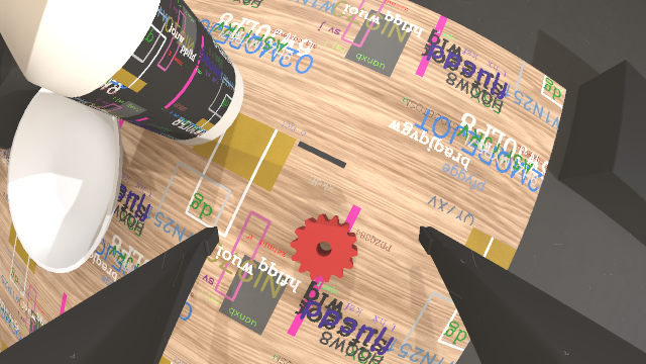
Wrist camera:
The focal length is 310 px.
The along-axis distance from the fingertips to the bowl @ (64, 180) works out to 0.048 meters.
Aligning the TCP with the bowl @ (64, 180) requires a shift to the left.
Distance from the claw tips to the surface at (507, 260) is estimated at 0.112 meters.
The off-center distance of the bottle @ (128, 62) from the gripper centerline is 0.061 meters left.
The side-to-side move that centers the gripper on the surface at (276, 272) is 0.024 meters left.
Ignoring sideways offset, the surface at (276, 272) is ahead of the fingertips along the tool axis by 0.019 meters.
Looking through the wrist camera, the vertical separation between the gripper's forward line and the gear @ (324, 260) is 0.014 meters down.
